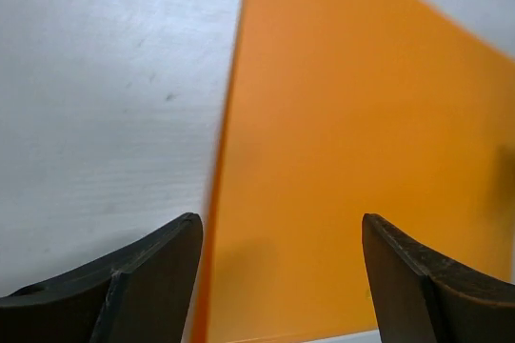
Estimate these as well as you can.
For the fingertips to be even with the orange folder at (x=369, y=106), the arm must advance 112 mm.
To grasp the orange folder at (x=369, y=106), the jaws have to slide right.
